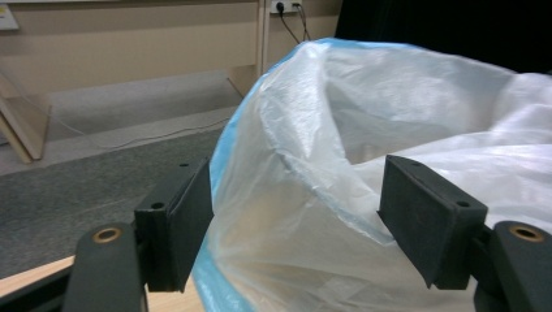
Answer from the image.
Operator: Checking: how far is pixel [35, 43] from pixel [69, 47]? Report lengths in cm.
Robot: 11 centimeters
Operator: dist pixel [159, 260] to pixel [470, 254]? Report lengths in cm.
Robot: 8 centimeters
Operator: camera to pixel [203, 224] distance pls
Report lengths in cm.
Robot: 9 centimeters
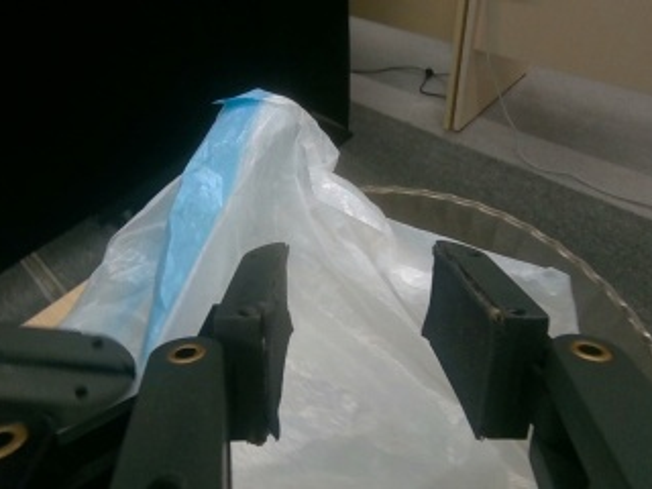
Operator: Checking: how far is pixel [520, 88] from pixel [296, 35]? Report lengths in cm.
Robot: 106 centimeters
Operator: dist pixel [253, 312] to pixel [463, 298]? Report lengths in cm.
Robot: 4 centimeters
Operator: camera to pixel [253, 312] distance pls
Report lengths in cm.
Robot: 7 centimeters
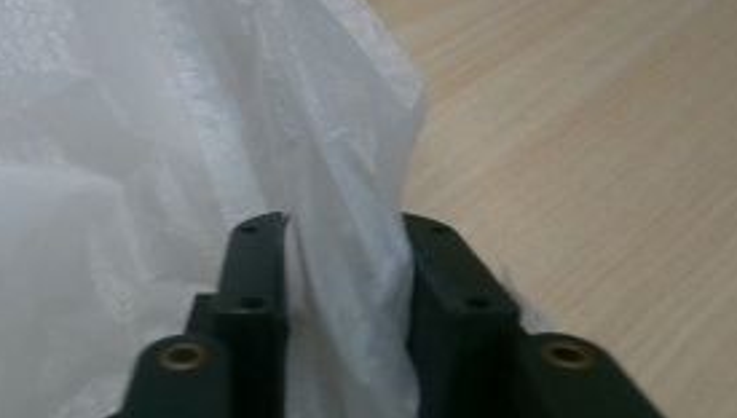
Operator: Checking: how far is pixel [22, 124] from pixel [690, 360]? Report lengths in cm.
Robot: 14 centimeters
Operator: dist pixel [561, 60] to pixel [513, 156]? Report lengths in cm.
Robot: 4 centimeters
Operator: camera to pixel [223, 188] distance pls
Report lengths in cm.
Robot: 11 centimeters
